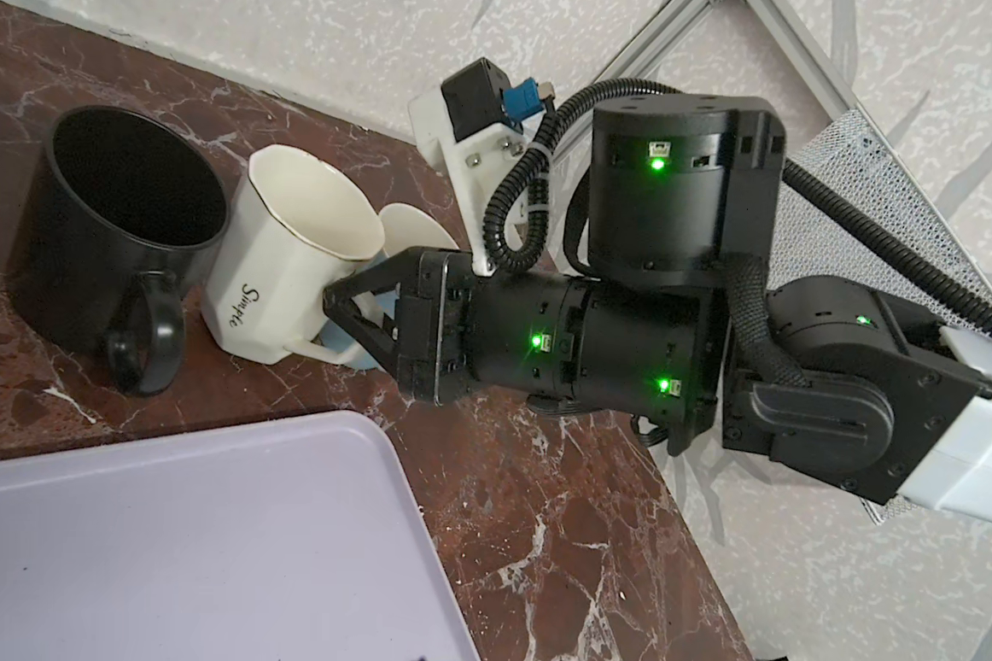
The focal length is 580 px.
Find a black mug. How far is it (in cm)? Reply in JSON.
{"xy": [117, 236], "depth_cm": 25.9}
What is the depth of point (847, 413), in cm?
20.7
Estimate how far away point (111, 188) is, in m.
0.312
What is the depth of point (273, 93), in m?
0.541
